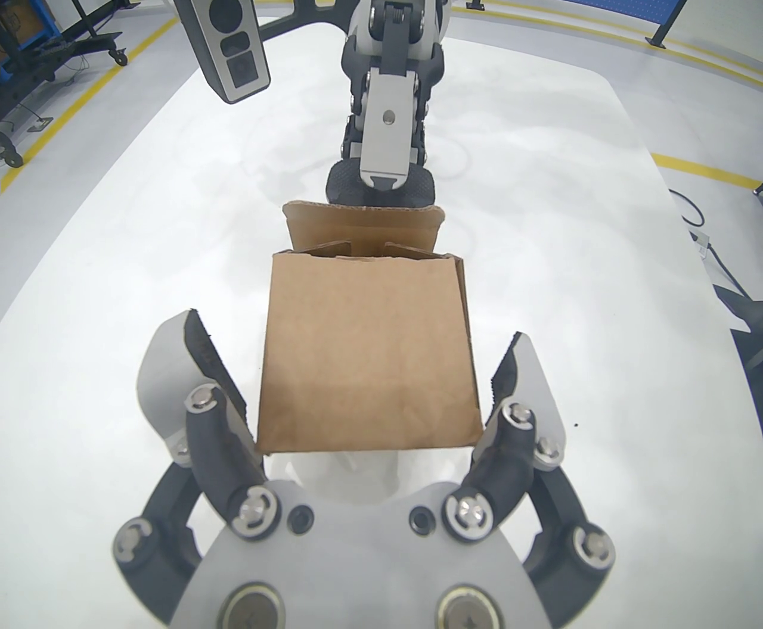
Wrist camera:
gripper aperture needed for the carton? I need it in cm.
About 8.2 cm.

